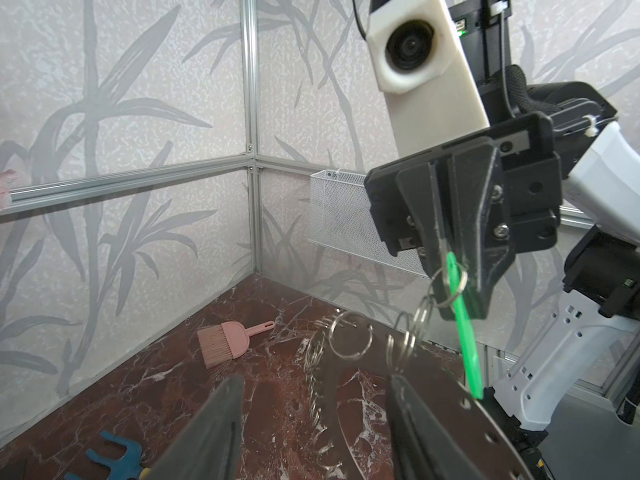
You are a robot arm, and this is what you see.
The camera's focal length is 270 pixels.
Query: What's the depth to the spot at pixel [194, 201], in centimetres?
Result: 75.0 cm
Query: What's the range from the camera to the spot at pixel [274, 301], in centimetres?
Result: 84.9 cm
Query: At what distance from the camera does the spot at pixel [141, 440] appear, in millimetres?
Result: 478 mm
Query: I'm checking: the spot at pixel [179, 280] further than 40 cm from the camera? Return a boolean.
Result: true
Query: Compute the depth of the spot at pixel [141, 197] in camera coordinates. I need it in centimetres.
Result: 61.9 cm
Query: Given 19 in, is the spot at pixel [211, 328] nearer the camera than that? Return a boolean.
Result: false
